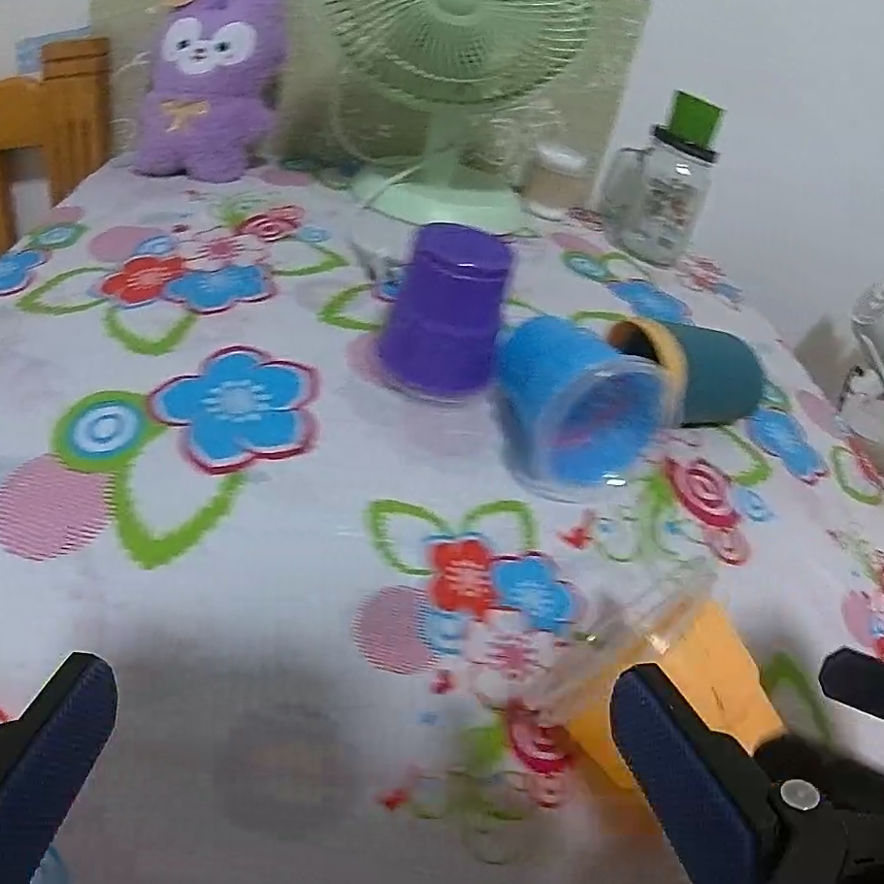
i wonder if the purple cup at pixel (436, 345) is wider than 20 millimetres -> Yes.
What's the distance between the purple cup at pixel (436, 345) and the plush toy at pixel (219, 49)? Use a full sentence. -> The segment joining the purple cup at pixel (436, 345) and the plush toy at pixel (219, 49) has a length of 40.0 centimetres.
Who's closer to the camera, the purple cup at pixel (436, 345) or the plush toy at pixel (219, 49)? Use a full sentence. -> Of the plush toy at pixel (219, 49) and the purple cup at pixel (436, 345), the one nearer the lens is the purple cup.
